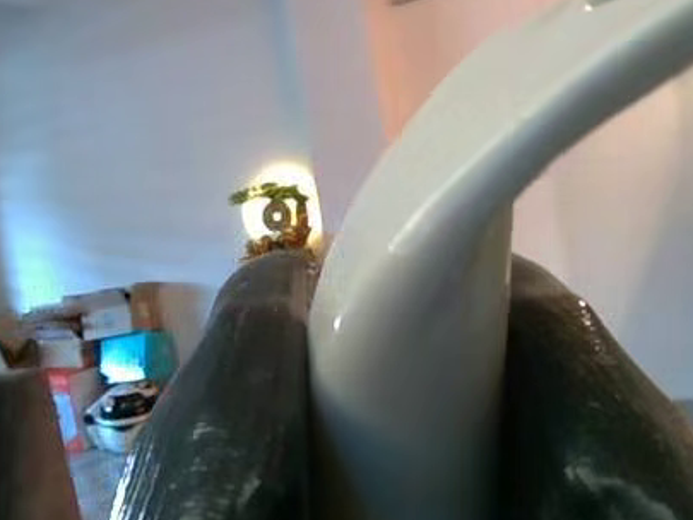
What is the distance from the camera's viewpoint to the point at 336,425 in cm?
6.3

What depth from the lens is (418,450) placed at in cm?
6.3

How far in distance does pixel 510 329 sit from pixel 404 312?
0.016m

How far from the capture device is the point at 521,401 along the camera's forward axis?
0.064 meters

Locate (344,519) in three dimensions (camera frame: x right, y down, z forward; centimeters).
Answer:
(0.0, 2.5, 6.7)

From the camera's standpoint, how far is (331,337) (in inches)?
2.46

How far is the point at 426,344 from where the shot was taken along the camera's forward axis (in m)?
0.060

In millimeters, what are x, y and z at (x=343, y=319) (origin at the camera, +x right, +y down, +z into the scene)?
(0, 5, 61)

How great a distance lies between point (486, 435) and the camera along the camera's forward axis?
6.5 centimetres

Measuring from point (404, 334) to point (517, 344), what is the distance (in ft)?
0.048

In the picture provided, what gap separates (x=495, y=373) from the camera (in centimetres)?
6.4

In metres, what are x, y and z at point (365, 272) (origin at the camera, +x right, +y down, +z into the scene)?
(0.002, 0.001, 0.060)

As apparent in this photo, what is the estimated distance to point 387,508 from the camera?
2.57 inches

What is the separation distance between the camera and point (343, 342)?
6.1cm
